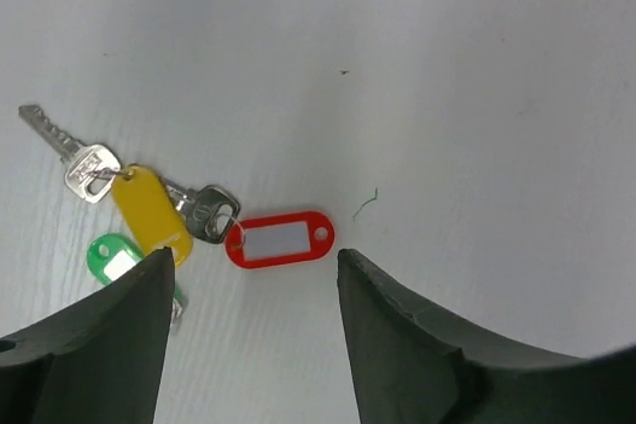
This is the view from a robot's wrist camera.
The displacement taking the red tag located at column 279, row 239 to the green-tagged key located at column 112, row 254, expressed in the camera's left/right, up/down and forward/back, is 0.075 m left, 0.007 m down and 0.000 m back.
If the red tag were picked up and set down at the silver key located at column 83, row 160, it would have traveled across the image to the left.
From the camera's view, relative to the red tag, the yellow-tagged key located at column 156, row 224 is on the left.
The answer for where the green-tagged key located at column 112, row 254 is vertically in the image relative to the silver key located at column 83, row 160 is down.
